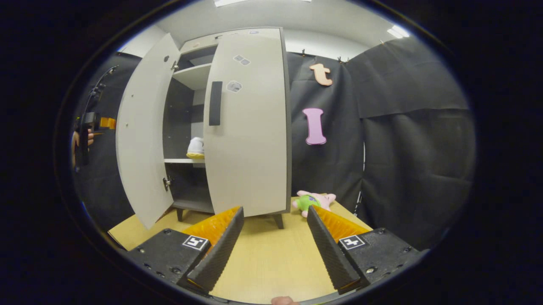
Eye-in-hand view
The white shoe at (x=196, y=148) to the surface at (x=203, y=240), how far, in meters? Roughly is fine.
roughly 0.40 m
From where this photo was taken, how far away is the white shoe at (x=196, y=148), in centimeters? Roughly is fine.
About 40 cm.
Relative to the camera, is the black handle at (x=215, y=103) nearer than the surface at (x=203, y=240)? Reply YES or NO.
NO
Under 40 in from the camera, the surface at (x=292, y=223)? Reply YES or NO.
YES
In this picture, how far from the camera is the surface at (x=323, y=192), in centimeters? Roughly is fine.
That's 100 cm.
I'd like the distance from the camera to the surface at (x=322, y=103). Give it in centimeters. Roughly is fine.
I'd estimate 91 cm.
